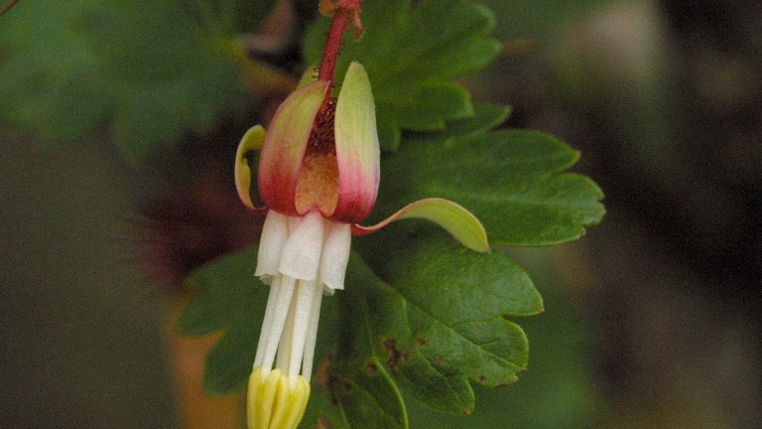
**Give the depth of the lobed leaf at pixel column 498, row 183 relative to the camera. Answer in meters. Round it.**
Roughly 0.08 m

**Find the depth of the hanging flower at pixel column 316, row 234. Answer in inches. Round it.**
Roughly 3 in

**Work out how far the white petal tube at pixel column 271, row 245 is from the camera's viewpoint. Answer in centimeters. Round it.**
Roughly 7 cm

